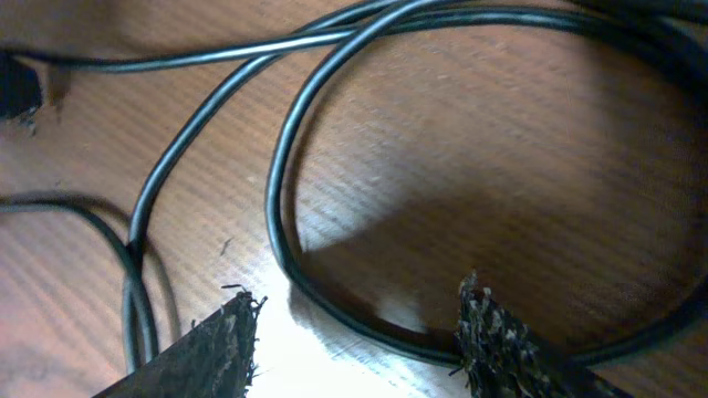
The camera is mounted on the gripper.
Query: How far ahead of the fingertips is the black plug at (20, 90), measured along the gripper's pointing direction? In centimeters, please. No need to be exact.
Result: 5 centimeters
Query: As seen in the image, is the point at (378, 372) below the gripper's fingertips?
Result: yes
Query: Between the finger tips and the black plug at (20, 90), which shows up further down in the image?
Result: the finger tips
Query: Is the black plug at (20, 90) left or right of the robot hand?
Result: left
